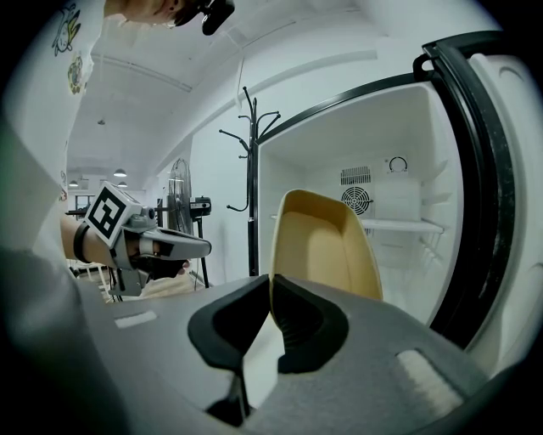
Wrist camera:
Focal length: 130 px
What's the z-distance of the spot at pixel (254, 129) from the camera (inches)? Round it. 26 in
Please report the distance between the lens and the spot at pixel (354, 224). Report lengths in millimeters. 163 mm
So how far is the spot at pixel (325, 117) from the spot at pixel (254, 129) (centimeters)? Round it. 59 cm
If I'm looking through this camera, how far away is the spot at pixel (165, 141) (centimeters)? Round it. 189 cm
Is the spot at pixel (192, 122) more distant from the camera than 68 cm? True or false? True
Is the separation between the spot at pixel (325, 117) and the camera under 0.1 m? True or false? False
